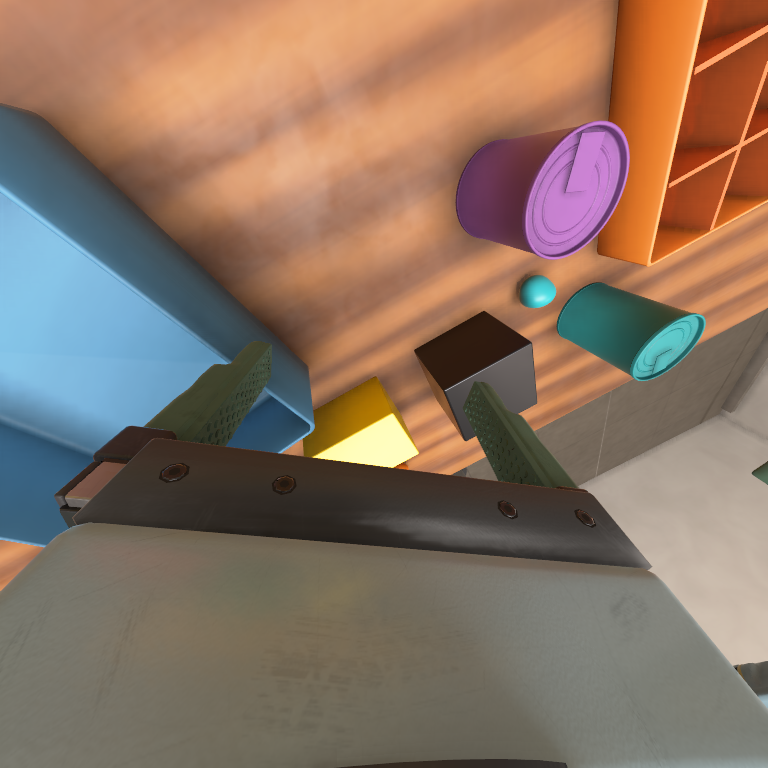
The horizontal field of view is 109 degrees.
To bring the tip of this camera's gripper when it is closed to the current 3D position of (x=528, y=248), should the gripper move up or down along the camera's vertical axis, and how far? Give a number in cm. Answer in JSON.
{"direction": "up", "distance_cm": 7.8}

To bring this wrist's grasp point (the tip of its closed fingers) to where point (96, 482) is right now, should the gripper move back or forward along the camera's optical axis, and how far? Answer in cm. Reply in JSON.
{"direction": "back", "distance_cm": 9.4}

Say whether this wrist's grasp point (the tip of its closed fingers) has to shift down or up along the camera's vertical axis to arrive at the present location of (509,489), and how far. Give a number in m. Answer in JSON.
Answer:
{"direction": "down", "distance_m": 0.030}

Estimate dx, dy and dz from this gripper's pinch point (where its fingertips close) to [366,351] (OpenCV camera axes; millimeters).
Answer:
(-12, -28, 108)

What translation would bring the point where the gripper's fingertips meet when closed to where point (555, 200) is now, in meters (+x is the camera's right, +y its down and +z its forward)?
(0.099, -0.097, -0.003)

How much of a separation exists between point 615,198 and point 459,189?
0.095 metres

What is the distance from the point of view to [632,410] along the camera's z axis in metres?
2.275

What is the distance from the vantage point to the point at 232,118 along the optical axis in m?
0.151

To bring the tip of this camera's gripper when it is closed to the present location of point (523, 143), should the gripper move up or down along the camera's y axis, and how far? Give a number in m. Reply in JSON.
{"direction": "up", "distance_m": 0.133}

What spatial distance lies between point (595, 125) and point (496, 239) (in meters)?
0.067

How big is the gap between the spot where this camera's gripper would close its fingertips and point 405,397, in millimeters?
161

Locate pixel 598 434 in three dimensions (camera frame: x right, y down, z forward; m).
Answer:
(1.851, 0.436, 2.360)

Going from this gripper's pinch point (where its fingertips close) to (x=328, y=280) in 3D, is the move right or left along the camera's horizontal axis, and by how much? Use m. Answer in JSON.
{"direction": "left", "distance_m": 0.039}

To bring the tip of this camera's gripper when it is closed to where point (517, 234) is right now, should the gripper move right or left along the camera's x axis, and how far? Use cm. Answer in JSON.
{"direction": "right", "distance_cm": 8.3}

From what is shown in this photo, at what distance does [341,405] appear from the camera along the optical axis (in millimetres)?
270

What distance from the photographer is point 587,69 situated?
0.181 m

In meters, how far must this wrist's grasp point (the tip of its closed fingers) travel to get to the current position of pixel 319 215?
0.125

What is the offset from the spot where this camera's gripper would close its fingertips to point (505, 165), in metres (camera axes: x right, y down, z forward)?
(0.075, -0.124, 0.006)

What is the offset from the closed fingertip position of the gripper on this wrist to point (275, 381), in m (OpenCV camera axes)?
(-0.065, 0.001, 0.025)

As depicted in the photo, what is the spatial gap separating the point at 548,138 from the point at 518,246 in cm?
5.1
